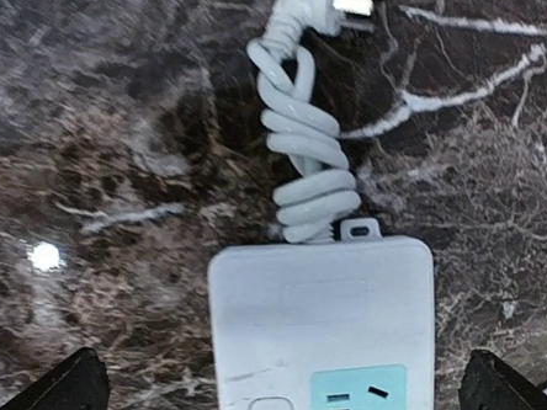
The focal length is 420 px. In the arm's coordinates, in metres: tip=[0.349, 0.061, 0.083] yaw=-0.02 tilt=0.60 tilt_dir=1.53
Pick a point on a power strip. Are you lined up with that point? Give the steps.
Power strip: at (324, 337)
Spot straight below the gripper: (284, 338)
Gap right in the image ≈ 0.014 m
Gap up in the image ≈ 0.000 m
Image right, in the arm's axes = (cos(yaw), sin(yaw)) = (cos(-0.02), sin(-0.02)) = (1.000, -0.020)
Image up, in the arm's axes = (-sin(yaw), cos(yaw)) = (0.020, 1.000)
Move = gap right × image right + gap up × image up = 0.014 × (1.000, -0.020) + 0.000 × (0.020, 1.000) = (0.014, 0.000) m
Goal = tip + move = (0.349, 0.061) + (0.014, 0.000) = (0.363, 0.061) m
Distance to move = √(0.014² + 0.000²) = 0.014 m
Lined up (within 0.02 m)? 0.014 < 0.02, so yes
